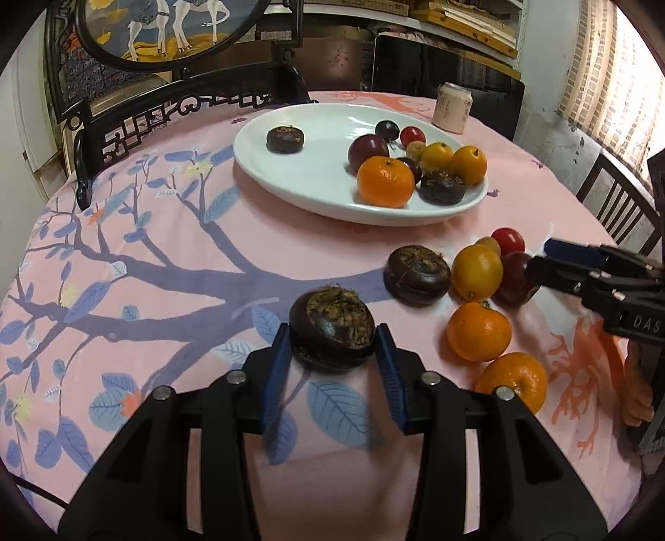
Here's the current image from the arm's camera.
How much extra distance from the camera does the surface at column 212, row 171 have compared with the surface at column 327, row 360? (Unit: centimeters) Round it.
About 12cm.
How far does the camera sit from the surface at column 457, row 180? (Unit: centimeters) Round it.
About 20cm.
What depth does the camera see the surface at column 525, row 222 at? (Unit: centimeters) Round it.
About 22cm.
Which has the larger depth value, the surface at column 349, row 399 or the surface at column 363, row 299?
The surface at column 363, row 299.
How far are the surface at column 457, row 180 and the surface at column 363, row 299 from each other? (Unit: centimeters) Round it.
About 14cm.
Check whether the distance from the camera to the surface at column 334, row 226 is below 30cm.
Yes.
